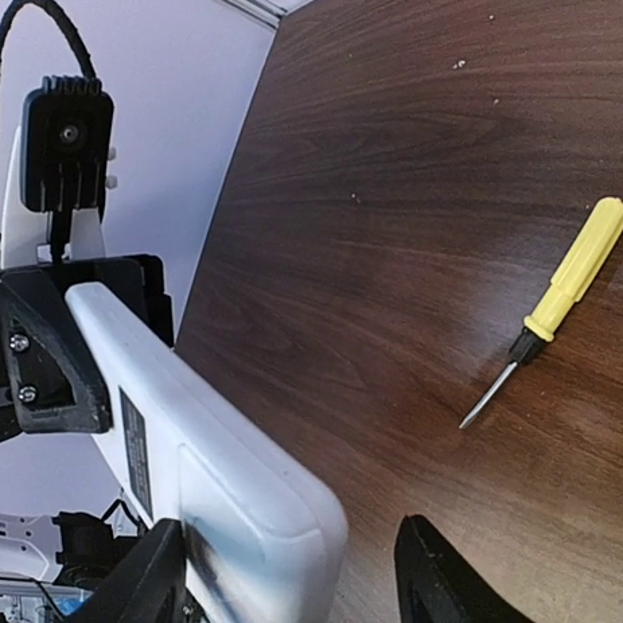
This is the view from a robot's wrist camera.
Would the left-right distance between the black label @ (135, 424) and the screwdriver @ (598, 236) start shrinking if the black label @ (135, 424) rolled toward the right of the picture?
Yes

In a depth image where larger numbers mean farther from the camera, which would have the larger value, the black label @ (135, 424) or the screwdriver @ (598, 236)?
The screwdriver

Sweeping your eyes across the image from right to left, which do you reach first, the black label @ (135, 424) or the screwdriver @ (598, 236)?
The screwdriver

